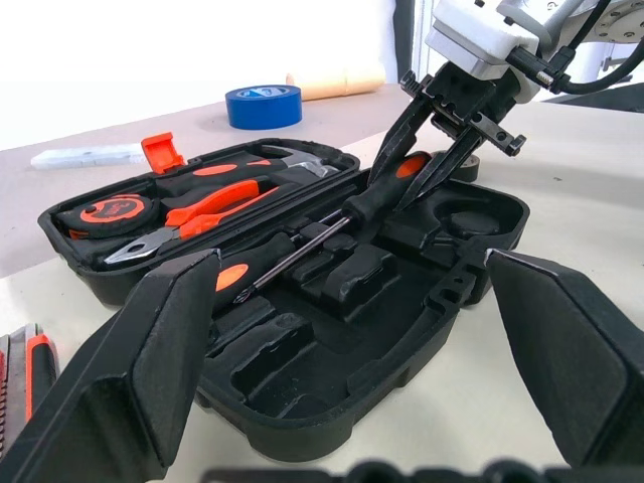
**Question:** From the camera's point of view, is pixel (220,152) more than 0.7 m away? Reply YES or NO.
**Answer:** NO.

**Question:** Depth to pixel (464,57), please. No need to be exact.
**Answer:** Approx. 0.22 m.

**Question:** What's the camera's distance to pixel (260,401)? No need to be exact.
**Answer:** Approx. 0.17 m.

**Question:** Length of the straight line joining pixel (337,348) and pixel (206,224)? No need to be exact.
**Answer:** Approx. 0.13 m.

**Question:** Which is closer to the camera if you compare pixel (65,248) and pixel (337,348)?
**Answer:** Pixel (337,348).

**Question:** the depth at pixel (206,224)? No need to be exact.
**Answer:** Approx. 0.26 m.

